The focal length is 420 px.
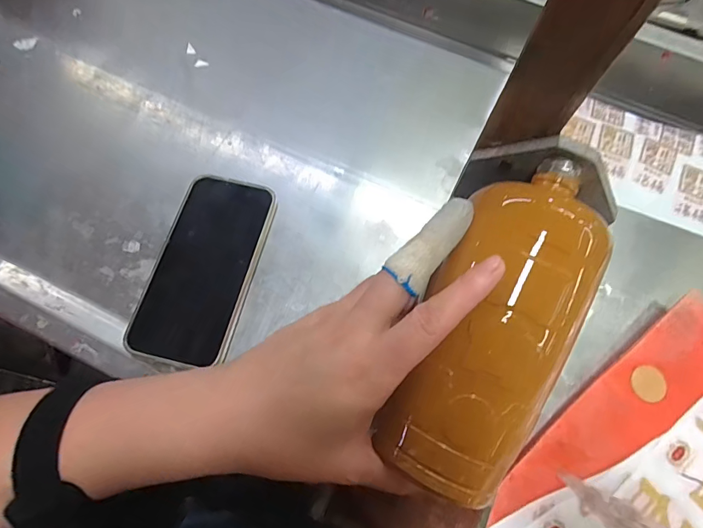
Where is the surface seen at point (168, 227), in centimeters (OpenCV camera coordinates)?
(-15.4, -3.1, 35.1)

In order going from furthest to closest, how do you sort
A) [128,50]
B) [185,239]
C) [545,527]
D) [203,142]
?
[128,50] > [203,142] > [185,239] > [545,527]

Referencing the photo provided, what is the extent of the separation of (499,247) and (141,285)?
274 mm

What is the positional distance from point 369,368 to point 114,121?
0.358 meters

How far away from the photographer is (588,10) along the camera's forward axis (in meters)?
0.184

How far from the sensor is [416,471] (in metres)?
0.220

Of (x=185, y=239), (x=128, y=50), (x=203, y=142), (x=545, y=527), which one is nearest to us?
(x=545, y=527)

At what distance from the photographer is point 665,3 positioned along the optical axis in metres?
0.419

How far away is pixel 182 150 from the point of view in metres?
0.380

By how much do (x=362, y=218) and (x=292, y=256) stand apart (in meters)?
0.068

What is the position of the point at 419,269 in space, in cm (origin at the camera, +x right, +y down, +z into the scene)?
(3.5, 0.3, 21.4)

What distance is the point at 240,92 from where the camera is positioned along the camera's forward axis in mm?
407

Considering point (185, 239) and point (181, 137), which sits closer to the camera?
point (185, 239)

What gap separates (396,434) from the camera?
0.222 meters

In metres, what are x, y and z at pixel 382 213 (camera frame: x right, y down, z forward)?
(0.027, -0.043, 0.360)

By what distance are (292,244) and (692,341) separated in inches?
12.48

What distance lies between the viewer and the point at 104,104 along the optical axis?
400 mm

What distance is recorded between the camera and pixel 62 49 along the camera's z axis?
1.396 ft

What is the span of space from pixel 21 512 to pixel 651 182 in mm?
505

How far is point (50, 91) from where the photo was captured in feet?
1.342

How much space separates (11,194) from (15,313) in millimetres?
117

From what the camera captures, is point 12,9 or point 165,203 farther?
point 12,9

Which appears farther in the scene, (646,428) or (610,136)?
(610,136)
